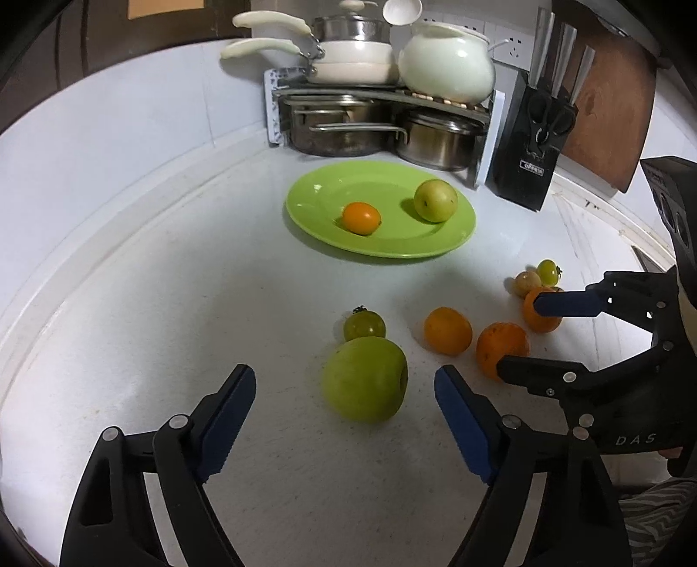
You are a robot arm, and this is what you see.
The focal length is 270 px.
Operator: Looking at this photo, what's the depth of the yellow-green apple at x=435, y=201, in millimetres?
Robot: Approx. 258 millimetres.
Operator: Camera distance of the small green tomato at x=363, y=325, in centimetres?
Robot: Approx. 17.4 centimetres.
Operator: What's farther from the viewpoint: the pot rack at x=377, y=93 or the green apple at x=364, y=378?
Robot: The pot rack.
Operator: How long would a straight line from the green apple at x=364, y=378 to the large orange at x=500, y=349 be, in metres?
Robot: Approx. 0.092 metres.
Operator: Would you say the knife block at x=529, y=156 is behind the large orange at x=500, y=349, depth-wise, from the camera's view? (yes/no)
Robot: Yes.
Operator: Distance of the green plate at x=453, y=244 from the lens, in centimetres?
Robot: Approx. 24.2 centimetres.
